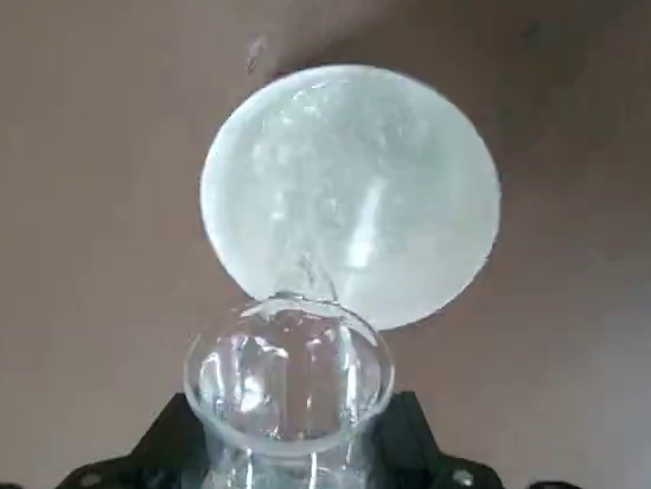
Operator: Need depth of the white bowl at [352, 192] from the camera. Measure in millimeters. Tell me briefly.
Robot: The white bowl at [352, 192] has a depth from the camera of 191mm.
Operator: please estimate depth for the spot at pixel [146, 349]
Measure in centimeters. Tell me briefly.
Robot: The camera sees the spot at pixel [146, 349] at a depth of 30.6cm.
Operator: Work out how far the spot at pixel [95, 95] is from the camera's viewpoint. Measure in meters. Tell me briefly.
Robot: The range from the camera to the spot at pixel [95, 95] is 0.216m.
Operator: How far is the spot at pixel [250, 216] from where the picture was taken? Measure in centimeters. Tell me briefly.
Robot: The spot at pixel [250, 216] sits 20.1cm from the camera.
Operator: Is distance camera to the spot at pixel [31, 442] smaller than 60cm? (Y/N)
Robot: Y
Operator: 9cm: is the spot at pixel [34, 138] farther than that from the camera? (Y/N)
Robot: Y
